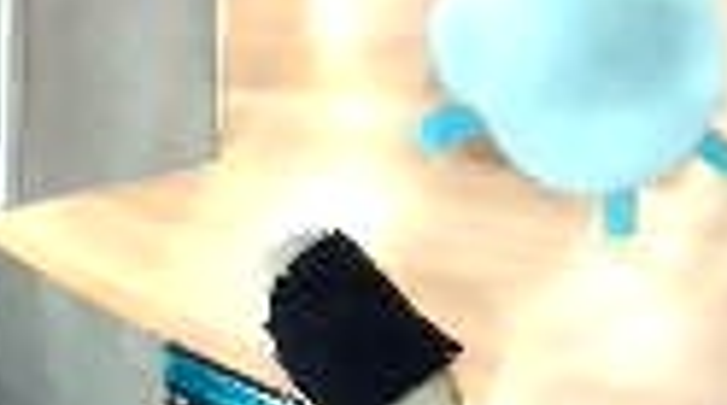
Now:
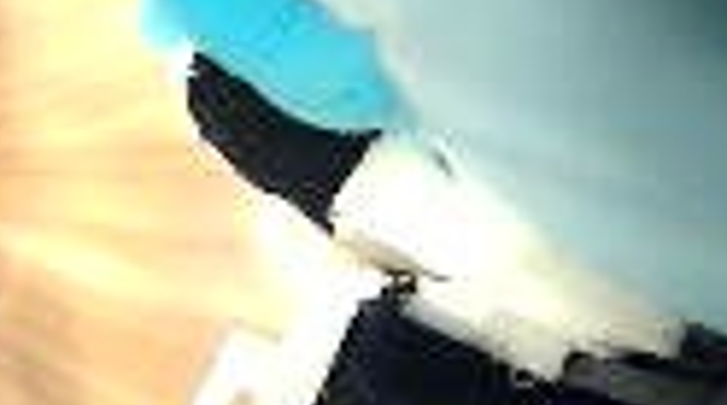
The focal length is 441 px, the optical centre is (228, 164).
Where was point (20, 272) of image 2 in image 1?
[265, 123]
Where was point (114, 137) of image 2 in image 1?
[383, 33]
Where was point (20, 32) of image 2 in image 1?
out of view
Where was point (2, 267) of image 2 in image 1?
[245, 123]
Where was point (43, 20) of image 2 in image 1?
out of view
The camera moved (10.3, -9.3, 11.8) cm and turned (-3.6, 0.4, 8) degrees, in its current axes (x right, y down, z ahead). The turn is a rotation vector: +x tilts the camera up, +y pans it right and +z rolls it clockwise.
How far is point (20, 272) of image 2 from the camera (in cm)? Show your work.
In image 1: (265, 123)
Lens distortion: too large to triangulate
Estimated depth ≈ 17.0 cm
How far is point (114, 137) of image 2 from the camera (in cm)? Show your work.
In image 1: (383, 33)
Lens distortion: too large to triangulate
Estimated depth ≈ 11.3 cm
